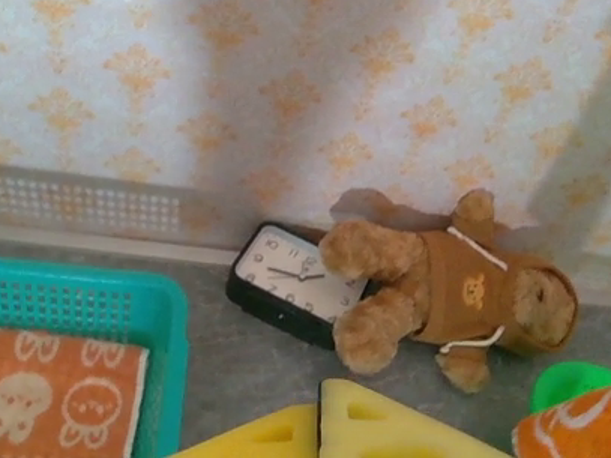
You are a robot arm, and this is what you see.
Find the depth of the clock at (282, 272).
[A] 15.1 inches
[B] 26.1 inches
[B]
Estimate depth: the spot at (176, 47).
[A] 40.4 inches
[B] 20.4 inches
[B]
If I'm looking through this camera, how far away is the spot at (297, 244)?
[A] 27.2 inches
[B] 55.6 inches
[A]
how far the clock at (282, 272) from the spot at (176, 47)
[A] 10.6 inches
[B] 2.4 inches
[C] 5.0 inches
[D] 1.1 inches
[A]
What is the direct line distance between the spot at (560, 99) and the spot at (0, 362)?
[A] 36.9 inches
[B] 60.2 inches
[C] 98.2 inches
[D] 22.6 inches
[D]
how much deeper in the frame is the spot at (422, 194) than the spot at (349, 341)
[A] 3.7 inches
[B] 2.1 inches
[A]
Tell me the distance from the viewpoint to the spot at (0, 362).
[A] 2.7 inches
[B] 5.3 inches
[C] 20.6 inches
[D] 10.5 inches
[C]
